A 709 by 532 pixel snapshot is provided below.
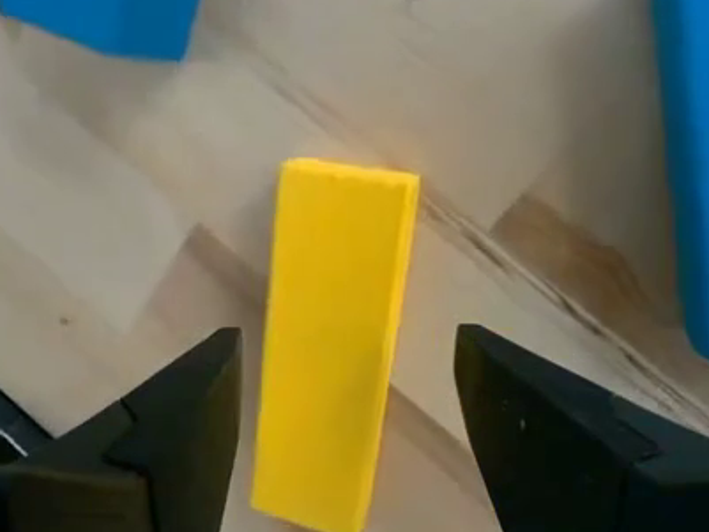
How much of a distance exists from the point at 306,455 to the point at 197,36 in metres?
0.103

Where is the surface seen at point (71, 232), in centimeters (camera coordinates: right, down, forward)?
(-8.1, -1.0, 15.7)

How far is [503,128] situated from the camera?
12.3cm

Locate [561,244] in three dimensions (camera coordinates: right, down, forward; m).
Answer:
(0.043, -0.005, 0.126)

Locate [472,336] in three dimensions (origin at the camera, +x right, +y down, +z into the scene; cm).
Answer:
(2.0, 1.2, 10.3)

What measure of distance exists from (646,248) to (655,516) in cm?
7.6

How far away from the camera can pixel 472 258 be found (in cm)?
13.2

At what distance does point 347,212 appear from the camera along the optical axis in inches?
4.64

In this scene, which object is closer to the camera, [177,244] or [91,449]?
[91,449]

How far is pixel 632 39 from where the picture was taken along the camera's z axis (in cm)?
11.3

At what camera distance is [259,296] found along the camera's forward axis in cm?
14.7

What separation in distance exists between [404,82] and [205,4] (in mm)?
51

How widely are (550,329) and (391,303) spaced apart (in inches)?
1.47

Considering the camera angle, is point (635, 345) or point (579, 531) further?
point (635, 345)

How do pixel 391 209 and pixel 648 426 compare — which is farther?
pixel 391 209

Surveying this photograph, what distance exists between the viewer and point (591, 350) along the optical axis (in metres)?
0.131

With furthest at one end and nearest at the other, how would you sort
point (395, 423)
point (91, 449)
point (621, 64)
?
1. point (395, 423)
2. point (621, 64)
3. point (91, 449)

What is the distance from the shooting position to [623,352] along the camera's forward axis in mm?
129

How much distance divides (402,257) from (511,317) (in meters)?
0.031

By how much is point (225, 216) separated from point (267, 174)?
16 mm

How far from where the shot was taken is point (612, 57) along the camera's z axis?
0.115 metres

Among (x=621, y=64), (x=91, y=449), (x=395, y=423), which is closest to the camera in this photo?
(x=91, y=449)

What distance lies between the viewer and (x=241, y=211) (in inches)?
5.61
